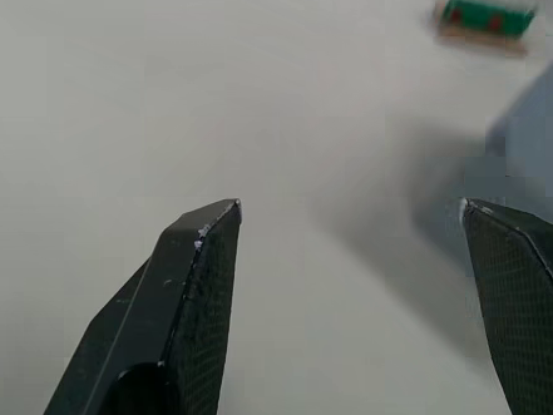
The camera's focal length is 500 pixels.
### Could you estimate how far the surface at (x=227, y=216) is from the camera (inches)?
The camera is 3.4 inches from the surface at (x=227, y=216).

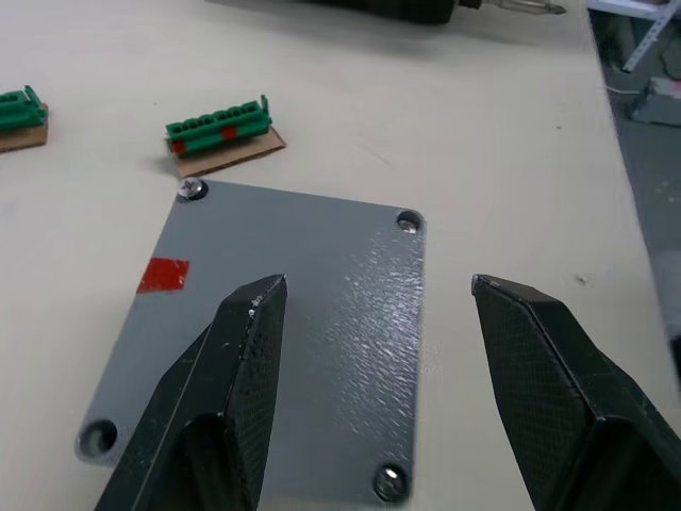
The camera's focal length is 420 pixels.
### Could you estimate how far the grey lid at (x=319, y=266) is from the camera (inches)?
The camera is 4.7 inches from the grey lid at (x=319, y=266).

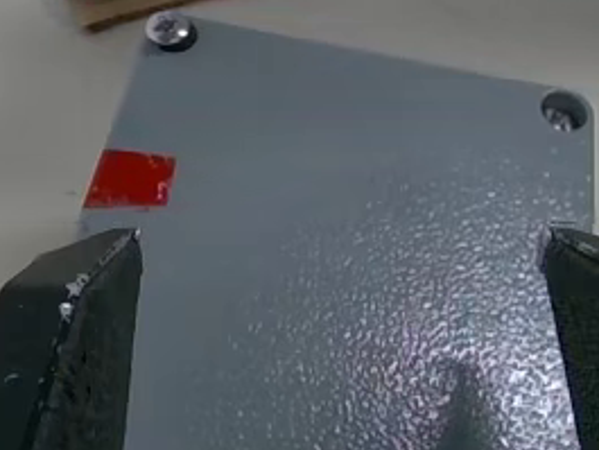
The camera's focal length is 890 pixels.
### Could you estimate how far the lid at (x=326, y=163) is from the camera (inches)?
The camera is 5.4 inches from the lid at (x=326, y=163).

